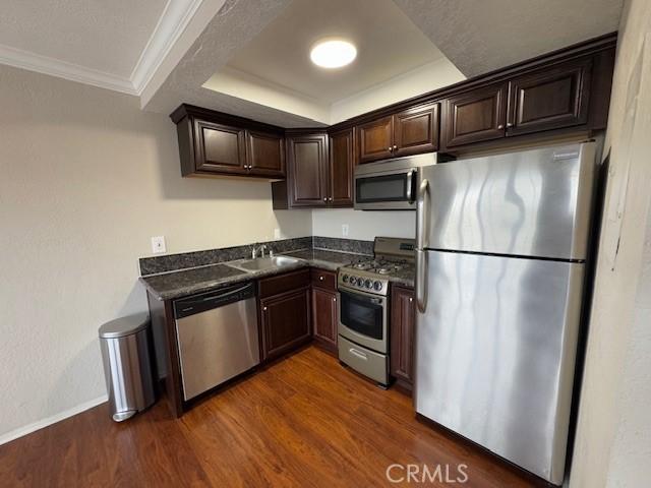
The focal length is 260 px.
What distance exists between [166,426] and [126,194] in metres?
1.67

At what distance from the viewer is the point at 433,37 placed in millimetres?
1270

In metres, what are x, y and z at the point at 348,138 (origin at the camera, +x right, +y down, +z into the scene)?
(0.21, -0.99, 2.49)

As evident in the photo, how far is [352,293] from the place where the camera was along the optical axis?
7.08 ft

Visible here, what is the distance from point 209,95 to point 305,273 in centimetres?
162

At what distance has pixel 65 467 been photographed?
1.50 meters

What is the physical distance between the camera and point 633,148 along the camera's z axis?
656 millimetres

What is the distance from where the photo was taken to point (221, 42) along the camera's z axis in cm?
127

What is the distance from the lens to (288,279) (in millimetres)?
2404

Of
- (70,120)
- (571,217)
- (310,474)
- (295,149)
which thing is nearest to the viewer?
(571,217)

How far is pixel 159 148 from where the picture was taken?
84.4 inches

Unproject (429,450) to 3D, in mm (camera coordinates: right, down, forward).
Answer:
(612, 1215, 1556)

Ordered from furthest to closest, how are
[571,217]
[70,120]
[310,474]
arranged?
[70,120]
[310,474]
[571,217]

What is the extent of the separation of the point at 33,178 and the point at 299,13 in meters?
1.91

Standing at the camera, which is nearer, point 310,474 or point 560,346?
point 560,346

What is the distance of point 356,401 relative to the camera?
195 centimetres

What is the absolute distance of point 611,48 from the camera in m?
1.28

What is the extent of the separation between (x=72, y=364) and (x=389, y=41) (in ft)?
9.99

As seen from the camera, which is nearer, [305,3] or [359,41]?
[305,3]

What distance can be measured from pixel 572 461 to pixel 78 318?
303 cm

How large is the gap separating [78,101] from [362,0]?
193 cm

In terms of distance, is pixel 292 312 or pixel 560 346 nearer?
pixel 560 346

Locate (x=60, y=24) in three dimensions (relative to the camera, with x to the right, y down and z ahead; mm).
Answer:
(-1373, -1136, 1373)
